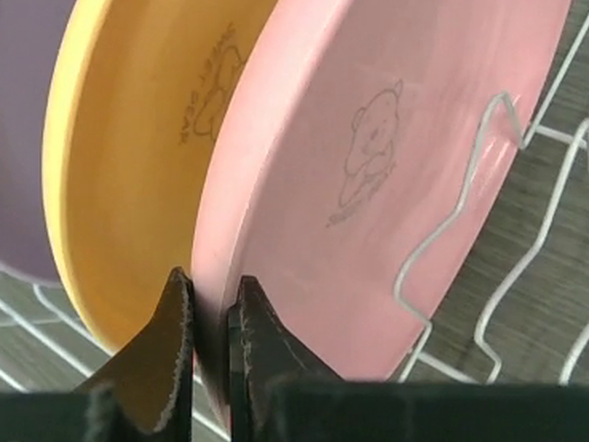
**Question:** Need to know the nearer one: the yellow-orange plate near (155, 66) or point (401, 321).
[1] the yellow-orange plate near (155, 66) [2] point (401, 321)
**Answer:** 1

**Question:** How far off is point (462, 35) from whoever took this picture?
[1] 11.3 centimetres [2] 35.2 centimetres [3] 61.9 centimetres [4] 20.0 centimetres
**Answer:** 4

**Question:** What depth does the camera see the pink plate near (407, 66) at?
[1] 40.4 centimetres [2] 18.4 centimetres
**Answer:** 2

